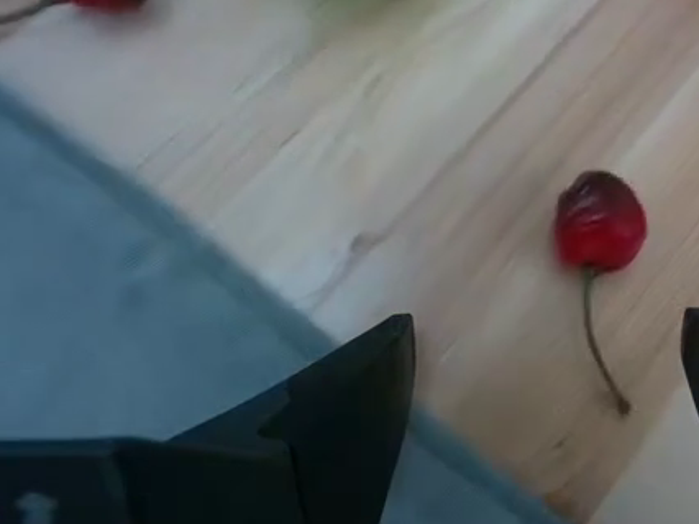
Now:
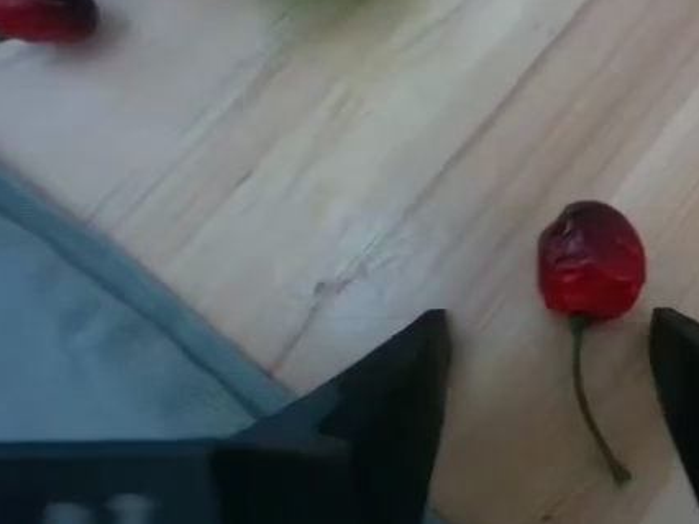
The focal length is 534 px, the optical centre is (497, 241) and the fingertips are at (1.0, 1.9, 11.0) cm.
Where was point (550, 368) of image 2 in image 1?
[563, 314]
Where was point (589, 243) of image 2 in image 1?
[603, 203]
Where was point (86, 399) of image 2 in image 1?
[136, 331]
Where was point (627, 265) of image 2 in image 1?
[633, 223]
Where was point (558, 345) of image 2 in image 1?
[570, 294]
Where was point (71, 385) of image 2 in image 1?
[122, 317]
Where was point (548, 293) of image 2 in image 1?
[565, 245]
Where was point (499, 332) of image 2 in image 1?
[519, 283]
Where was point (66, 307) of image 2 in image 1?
[119, 247]
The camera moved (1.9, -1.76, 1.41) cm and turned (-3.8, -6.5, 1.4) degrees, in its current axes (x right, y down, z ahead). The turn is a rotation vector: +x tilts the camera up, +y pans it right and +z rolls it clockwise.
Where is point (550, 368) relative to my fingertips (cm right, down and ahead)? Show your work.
Match in image 1: (563, 314)
Lens distortion: small
With the camera's turn undone = (563, 314) rotated by (3.8, 6.5, -1.4) degrees = (626, 277)
Parallax in y = 277 - 368 = -91 px
Pixels from centre = 277 - 241 = 36 px
Depth = (focal length * move down - pixels from centre * move ahead) / parallax = (534 * (-1.76) - 36 * 1.41) / (-91) = (-939.84 - 50.76) / (-91) = -990.6 / (-91) = 10.9 cm
Right of the camera = (x - centre x) * depth / focal length = (550 - 497) * 10.9 / 534 = 1.1 cm
Down from the camera = (y - centre y) * depth / focal length = (368 - 241) * 10.9 / 534 = 2.6 cm
From the fingertips = (right, down, depth) - fingertips = (1.1, 2.6, 10.9) - (1.0, 1.9, 11.0) = (0.1, 0.7, -0.1) cm
Between the fingers? yes
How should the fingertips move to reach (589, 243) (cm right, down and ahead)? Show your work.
Match in image 1: (603, 203)
Lens distortion: small
With the camera's turn undone = (603, 203) rotated by (3.8, 6.5, -1.4) degrees = (667, 162)
Parallax in y = 162 - 243 = -81 px
Pixels from centre = 162 - 241 = -79 px
Depth = (focal length * move down - pixels from centre * move ahead) / parallax = (534 * (-1.76) - (-79) * 1.41) / (-81) = (-939.84 - (-111.39)) / (-81) = -828.45 / (-81) = 10.2 cm
Right of the camera = (x - centre x) * depth / focal length = (589 - 497) * 10.2 / 534 = 1.8 cm
Down from the camera = (y - centre y) * depth / focal length = (243 - 241) * 10.2 / 534 = 0.0 cm
From the fingertips = (right, down, depth) - fingertips = (1.8, 0.0, 10.2) - (1.0, 1.9, 11.0) = (0.8, -1.9, -0.8) cm
Between the fingers? no
